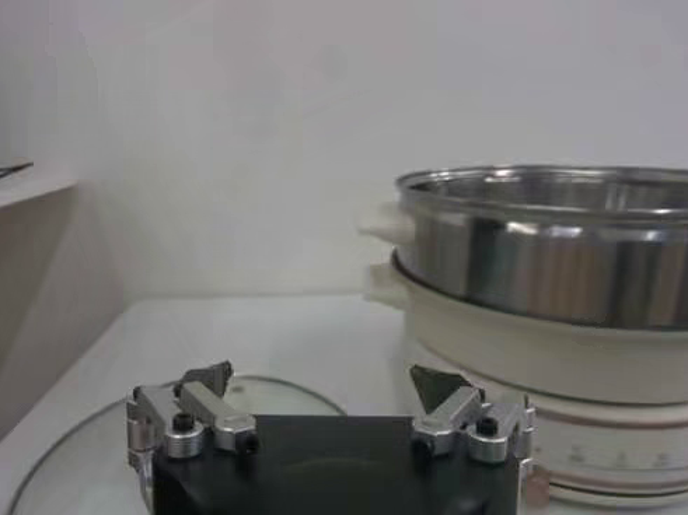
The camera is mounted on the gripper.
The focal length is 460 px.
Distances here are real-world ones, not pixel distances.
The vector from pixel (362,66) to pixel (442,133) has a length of 6.0 inches.
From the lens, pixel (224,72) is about 25.9 inches away.
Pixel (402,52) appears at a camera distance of 26.3 inches.
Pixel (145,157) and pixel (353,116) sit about 12.7 inches from each other.
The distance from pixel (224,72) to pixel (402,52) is 10.2 inches.
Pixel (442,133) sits 27.6 inches from the camera.
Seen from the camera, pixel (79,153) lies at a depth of 26.4 inches.
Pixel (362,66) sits 26.4 inches from the camera.
